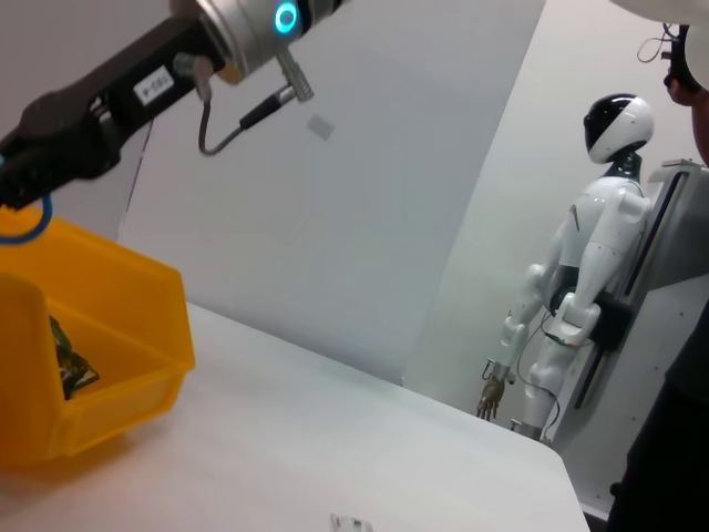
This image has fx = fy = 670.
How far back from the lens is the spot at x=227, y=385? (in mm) ~639mm.
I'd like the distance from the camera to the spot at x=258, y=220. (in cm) ~83.2cm.
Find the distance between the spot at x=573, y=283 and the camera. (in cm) ~196.8cm.
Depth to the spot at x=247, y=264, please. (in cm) ~84.0cm.
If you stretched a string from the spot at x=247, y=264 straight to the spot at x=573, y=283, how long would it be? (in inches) ~54.0in.
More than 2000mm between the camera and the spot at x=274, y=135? No.
